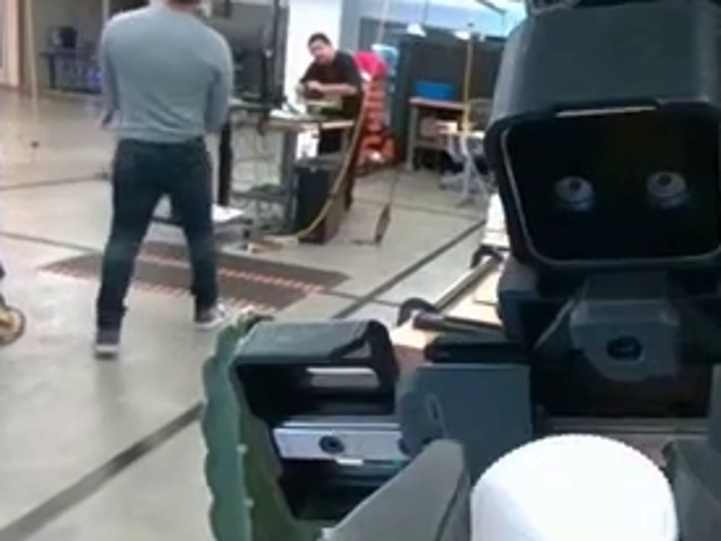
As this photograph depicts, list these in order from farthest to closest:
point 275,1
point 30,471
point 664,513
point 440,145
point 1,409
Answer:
point 440,145
point 275,1
point 1,409
point 30,471
point 664,513

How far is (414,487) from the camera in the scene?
0.088 metres

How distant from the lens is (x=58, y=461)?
9.409 feet

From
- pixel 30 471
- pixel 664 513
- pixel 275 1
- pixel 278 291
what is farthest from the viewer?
pixel 275 1

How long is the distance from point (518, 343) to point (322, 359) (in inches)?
2.08

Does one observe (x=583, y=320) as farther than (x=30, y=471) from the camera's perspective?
No

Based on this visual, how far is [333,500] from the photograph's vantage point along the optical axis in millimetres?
243

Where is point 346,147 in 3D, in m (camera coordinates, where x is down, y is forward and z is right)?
(-0.774, 5.558, -0.067)

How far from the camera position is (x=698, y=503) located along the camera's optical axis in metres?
0.083

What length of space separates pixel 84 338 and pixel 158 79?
118.7 cm

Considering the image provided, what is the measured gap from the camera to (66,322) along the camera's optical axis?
4144 millimetres

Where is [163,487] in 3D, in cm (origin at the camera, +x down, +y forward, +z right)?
(68.4, 274.7, -60.7)

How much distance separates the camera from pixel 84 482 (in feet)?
8.995

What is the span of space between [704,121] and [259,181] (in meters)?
5.461

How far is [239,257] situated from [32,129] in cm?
186.2

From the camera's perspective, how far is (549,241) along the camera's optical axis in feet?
0.655

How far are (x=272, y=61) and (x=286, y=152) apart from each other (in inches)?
23.26

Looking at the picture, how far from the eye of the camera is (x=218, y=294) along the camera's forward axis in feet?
14.028

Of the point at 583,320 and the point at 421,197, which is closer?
the point at 583,320

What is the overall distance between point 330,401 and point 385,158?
5.773 metres

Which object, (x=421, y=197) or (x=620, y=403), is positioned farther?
(x=421, y=197)

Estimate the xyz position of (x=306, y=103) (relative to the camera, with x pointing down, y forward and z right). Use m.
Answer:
(-1.050, 5.589, -0.311)

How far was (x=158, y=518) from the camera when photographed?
255.5cm
